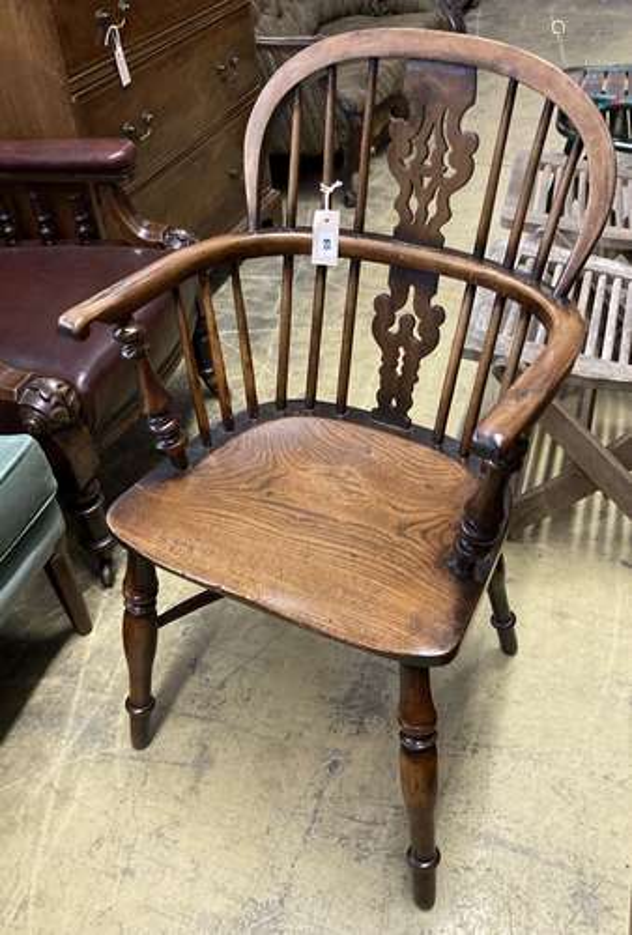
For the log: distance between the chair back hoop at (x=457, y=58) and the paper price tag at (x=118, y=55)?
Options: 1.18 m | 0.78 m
0.78 m
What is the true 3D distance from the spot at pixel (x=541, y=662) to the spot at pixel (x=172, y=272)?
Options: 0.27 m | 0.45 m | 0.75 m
0.75 m
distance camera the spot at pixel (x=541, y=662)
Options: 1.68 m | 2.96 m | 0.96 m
1.68 m
